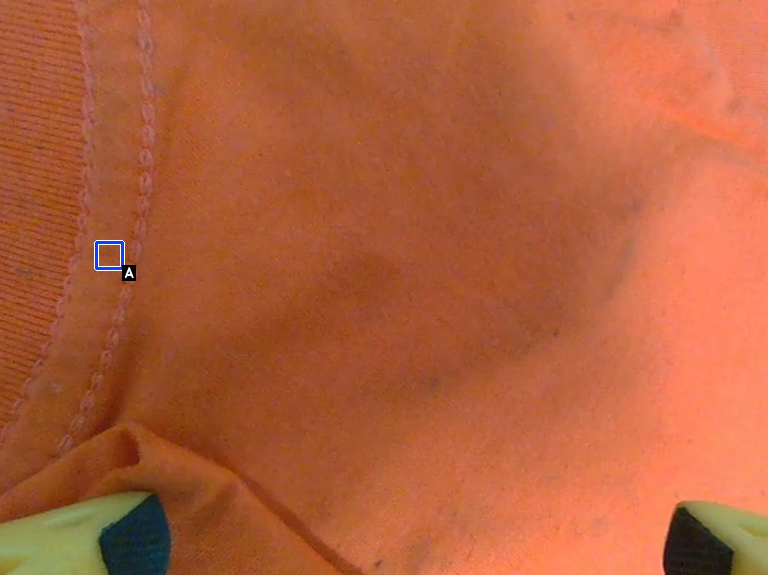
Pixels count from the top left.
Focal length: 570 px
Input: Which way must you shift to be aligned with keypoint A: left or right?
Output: left
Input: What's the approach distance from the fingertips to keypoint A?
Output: 20 mm
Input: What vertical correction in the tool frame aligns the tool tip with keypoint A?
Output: 40 mm up
